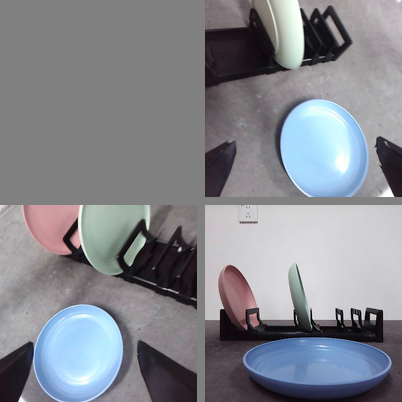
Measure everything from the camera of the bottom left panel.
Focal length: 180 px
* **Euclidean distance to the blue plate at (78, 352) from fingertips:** 0.28 metres
